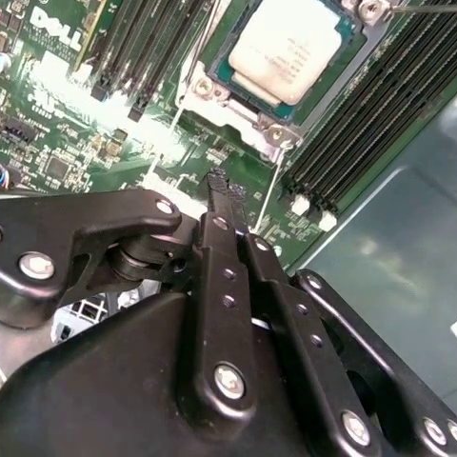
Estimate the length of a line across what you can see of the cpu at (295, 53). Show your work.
Real size ≈ 4.3 cm
Edge pixels: (247, 21), (322, 71)
Size in pixels = √((322 − 247)² + (71 − 21)²) = 90 px
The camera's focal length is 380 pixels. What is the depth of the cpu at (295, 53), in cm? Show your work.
Depth = focal length × real size / size in pixels = 380 × 4.3 / 90 = 18.2 cm
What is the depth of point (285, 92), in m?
0.19
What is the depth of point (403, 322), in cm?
16.3
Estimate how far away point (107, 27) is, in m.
0.17
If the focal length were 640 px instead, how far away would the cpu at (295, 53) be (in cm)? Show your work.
Depth = focal length × real size / size in pixels = 640 × 4.3 / 90 = 30.6 cm
